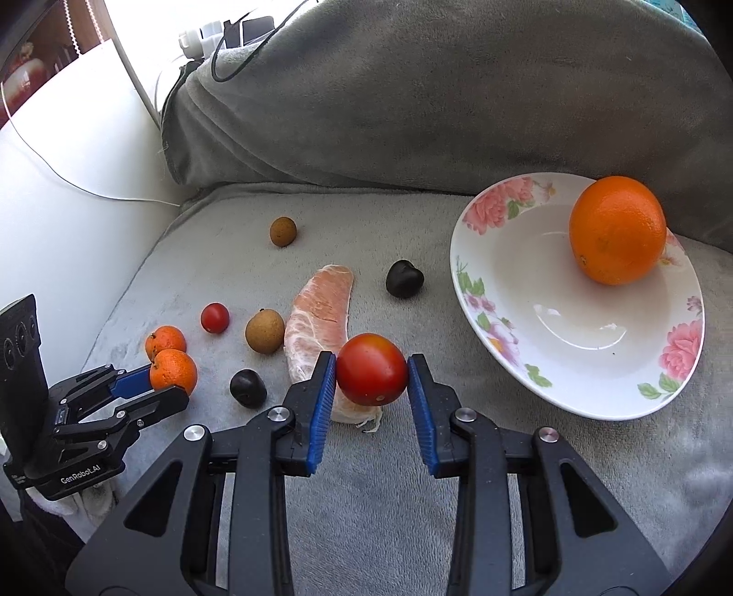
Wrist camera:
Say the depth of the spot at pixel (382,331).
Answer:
17.0 cm
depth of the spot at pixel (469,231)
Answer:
16.0 cm
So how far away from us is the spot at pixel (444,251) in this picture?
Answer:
19.4 cm
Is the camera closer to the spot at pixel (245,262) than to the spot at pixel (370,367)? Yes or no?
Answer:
no
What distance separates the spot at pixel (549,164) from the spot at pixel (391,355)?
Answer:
19.2 cm
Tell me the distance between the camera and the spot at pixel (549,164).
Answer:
17.3 cm
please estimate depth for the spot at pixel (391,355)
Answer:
11.2 cm
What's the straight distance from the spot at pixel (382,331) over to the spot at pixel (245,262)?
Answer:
16.1 cm
